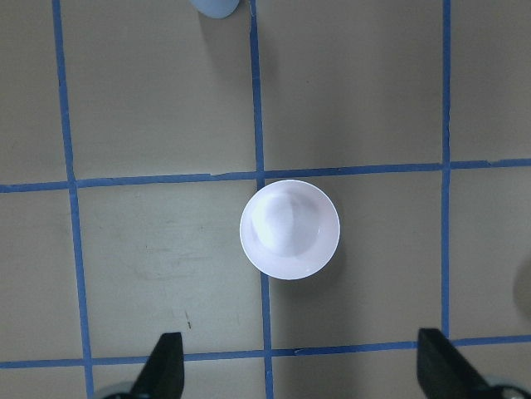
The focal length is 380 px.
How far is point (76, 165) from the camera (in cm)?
48.9
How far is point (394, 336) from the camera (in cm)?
51.8
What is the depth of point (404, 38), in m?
0.480
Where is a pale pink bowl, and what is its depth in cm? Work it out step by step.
Location: (289, 229)
Opposite edges: (239, 230), (340, 230)
Apparent size = 340 − 239 = 101 px
Physical size ≈ 12.4 cm
Depth = focal length × physical size / apparent size = 380 × 12.4 / 101 = 46.7 cm
